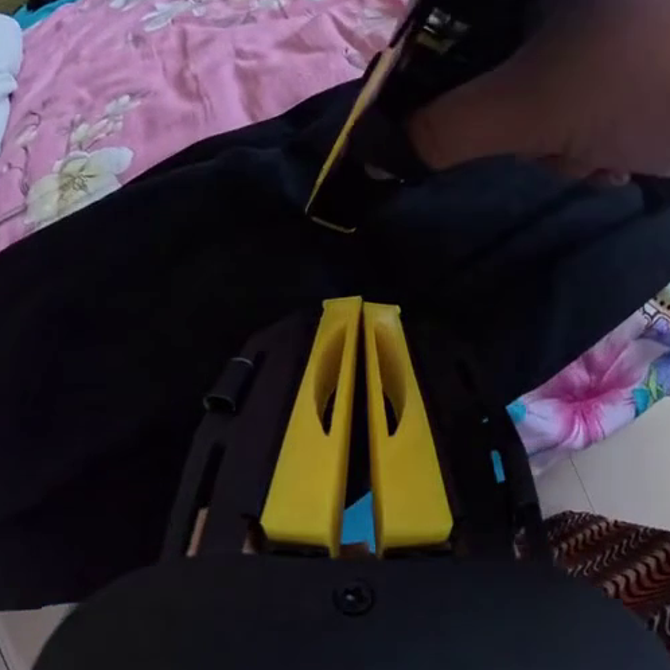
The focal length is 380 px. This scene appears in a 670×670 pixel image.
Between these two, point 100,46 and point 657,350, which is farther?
point 100,46

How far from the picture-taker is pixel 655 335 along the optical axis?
0.175m

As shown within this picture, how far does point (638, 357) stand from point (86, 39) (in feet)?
2.111

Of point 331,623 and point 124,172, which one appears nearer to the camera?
point 331,623

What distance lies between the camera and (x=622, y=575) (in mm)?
288

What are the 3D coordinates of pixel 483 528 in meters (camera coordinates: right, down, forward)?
(0.027, 0.036, 0.062)

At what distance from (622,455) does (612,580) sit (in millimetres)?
501

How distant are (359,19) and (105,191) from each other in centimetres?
25.2

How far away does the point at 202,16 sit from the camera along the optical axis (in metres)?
0.302

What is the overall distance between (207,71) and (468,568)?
34.2cm

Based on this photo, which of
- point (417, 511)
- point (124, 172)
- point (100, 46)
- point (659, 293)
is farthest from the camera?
point (100, 46)

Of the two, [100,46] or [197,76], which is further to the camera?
[100,46]

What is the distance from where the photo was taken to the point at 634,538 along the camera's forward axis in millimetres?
344

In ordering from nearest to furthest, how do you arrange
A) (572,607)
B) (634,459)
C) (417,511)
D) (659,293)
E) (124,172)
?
(572,607) < (417,511) < (659,293) < (124,172) < (634,459)

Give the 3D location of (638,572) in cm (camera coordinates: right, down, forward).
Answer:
(30.8, 26.1, 27.4)

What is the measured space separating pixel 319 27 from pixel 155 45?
0.578ft

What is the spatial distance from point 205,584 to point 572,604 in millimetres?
57

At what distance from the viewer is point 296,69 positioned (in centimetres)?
23.8

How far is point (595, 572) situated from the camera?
32.8cm

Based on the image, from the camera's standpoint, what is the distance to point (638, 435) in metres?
0.671

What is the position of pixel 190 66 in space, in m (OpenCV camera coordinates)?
(-0.129, -0.224, 0.260)

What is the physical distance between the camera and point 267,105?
0.227 meters

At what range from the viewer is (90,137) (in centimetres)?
23.7
